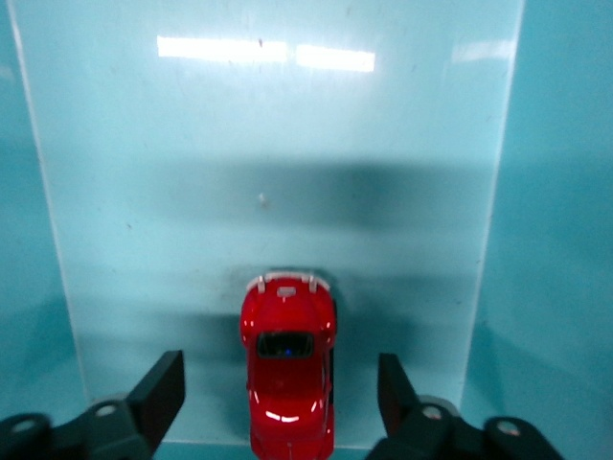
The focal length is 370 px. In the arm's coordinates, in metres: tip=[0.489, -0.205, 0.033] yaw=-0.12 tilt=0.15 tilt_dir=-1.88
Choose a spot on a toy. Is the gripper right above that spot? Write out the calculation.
Toy: pixel (288, 316)
Where the gripper would land: (284, 364)
Error right in the picture ≈ 0.002 m
Error up in the picture ≈ 0.020 m
Picture right, in the arm's axes = (cos(yaw), sin(yaw)) = (cos(-0.12), sin(-0.12)) = (0.993, -0.120)
Picture up, in the arm's axes = (-sin(yaw), cos(yaw)) = (0.120, 0.993)
Move = error right * picture right + error up * picture up = 0.002 * (0.993, -0.120) + 0.020 * (0.120, 0.993) = (0.004, 0.020) m
Goal = tip + move = (0.489, -0.205) + (0.004, 0.020) = (0.493, -0.185) m
Distance to move = sqrt(0.004^2 + 0.020^2) = 0.02040 m
Lined up (within 0.02 m)? 0.02040 >= 0.02, so no
